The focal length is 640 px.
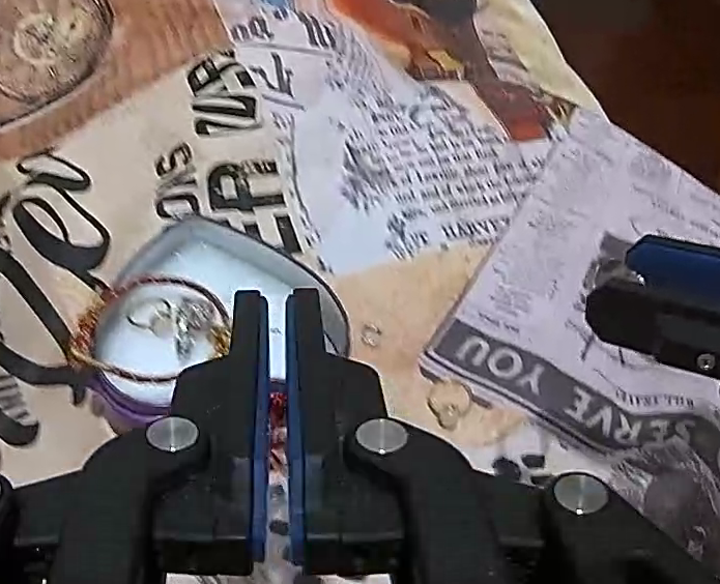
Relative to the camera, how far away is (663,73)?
1.763 meters

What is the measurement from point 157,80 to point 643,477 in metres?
0.400

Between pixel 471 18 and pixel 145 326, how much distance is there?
569 millimetres

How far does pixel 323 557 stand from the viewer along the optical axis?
77 mm

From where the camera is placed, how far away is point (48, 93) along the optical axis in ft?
1.516

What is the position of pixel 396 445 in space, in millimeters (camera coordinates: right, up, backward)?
(5, -21, -85)

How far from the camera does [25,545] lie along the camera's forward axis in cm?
6.6

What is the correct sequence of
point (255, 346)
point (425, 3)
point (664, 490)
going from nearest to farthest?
point (255, 346)
point (664, 490)
point (425, 3)

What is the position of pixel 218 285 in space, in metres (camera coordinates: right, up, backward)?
(-0.061, 0.002, -0.272)

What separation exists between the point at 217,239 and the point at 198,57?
0.233m

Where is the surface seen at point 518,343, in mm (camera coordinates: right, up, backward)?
(76, -27, -302)

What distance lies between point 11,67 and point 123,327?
355 millimetres

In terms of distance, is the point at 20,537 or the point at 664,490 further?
the point at 664,490

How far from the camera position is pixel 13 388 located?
0.257 metres

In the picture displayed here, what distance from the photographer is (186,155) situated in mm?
335

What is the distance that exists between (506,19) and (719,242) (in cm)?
43.7

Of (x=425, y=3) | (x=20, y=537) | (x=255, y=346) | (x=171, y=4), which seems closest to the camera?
(x=20, y=537)

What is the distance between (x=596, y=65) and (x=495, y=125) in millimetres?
1525

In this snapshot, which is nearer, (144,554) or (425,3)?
(144,554)

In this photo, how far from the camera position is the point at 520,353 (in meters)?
0.297

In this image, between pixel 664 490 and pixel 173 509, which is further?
pixel 664 490

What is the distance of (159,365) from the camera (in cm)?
23.7

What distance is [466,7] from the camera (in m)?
0.668
